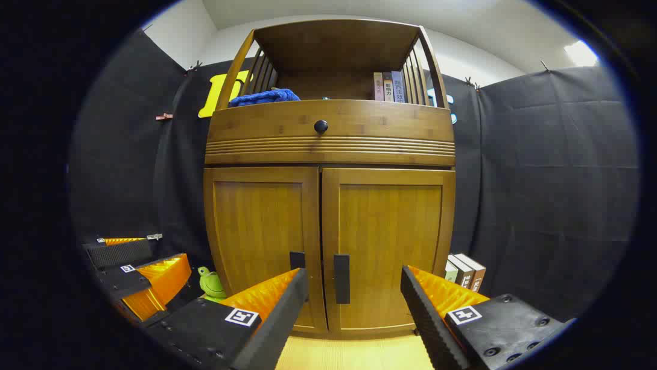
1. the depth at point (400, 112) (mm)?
350 millimeters
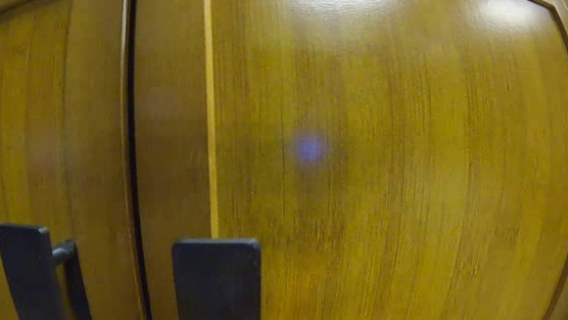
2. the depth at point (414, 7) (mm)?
131 millimeters
